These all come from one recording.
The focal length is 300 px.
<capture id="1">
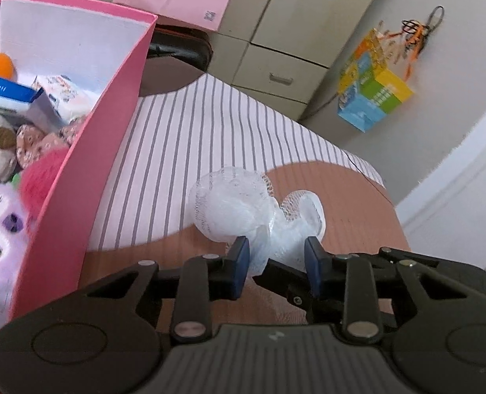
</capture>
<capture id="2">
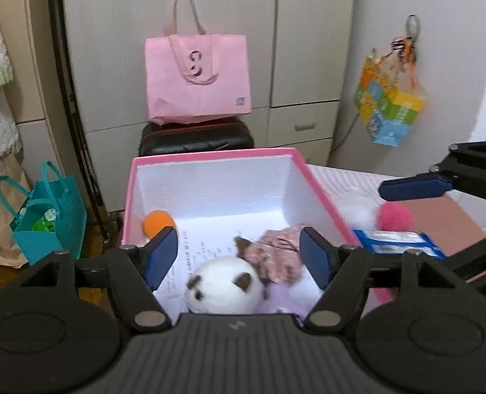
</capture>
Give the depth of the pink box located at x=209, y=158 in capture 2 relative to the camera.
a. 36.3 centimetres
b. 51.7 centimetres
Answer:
a
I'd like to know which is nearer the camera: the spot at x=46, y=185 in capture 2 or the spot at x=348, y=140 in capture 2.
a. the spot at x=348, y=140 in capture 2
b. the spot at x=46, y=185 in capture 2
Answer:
b
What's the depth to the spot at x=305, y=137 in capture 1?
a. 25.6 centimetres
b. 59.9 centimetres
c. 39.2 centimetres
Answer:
c
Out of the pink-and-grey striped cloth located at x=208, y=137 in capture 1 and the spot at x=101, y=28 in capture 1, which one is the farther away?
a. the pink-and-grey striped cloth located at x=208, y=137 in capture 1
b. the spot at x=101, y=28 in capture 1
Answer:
a
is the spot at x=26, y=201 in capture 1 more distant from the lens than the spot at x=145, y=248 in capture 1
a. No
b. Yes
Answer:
a
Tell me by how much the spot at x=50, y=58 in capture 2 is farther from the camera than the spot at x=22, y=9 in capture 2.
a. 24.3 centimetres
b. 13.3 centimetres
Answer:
a
